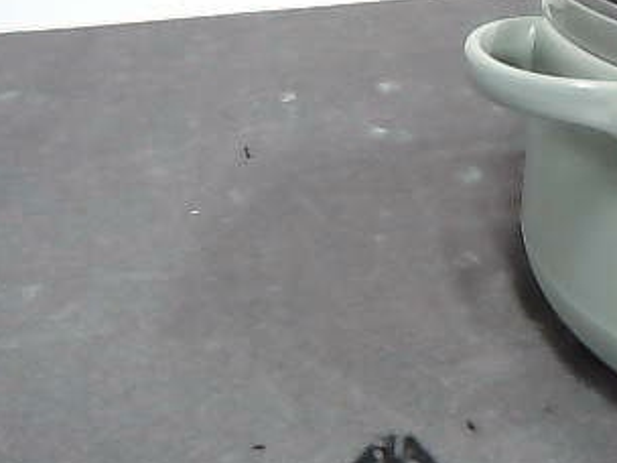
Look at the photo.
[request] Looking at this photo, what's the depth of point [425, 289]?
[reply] I'd say 0.386 meters.
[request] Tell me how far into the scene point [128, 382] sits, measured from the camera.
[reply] I'd say 0.349 meters.
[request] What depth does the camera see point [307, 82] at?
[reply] I'd say 0.615 meters.
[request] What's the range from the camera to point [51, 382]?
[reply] I'd say 0.353 meters.
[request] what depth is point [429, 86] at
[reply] That's 0.588 meters.
